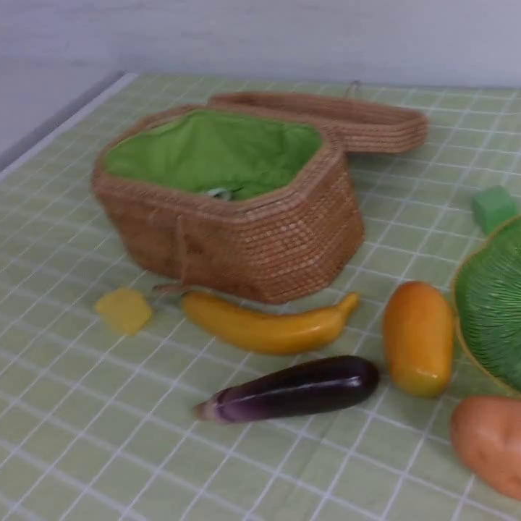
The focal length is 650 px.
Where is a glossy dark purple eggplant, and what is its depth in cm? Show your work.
Position in the image: (322, 386)
Endpoints: (282, 369), (291, 416)
Apparent size = √((291 - 282)² + (416 - 369)²) = 48 px
True size ≈ 3.9 cm
Depth = focal length × true size / apparent size = 650 × 3.9 / 48 = 52.8 cm
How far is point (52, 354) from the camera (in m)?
0.68
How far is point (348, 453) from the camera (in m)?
0.53
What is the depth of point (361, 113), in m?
0.81
